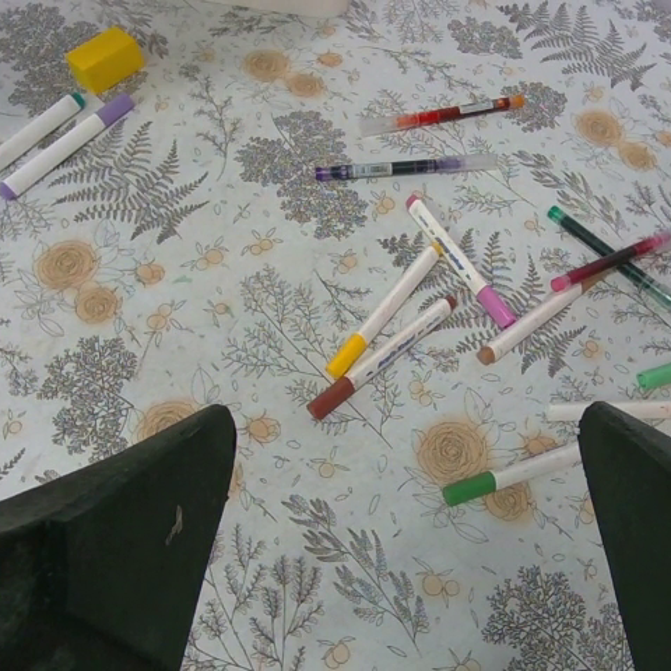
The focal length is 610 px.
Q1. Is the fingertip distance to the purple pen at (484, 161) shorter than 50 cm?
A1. yes

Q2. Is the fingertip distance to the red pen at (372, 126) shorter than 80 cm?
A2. yes

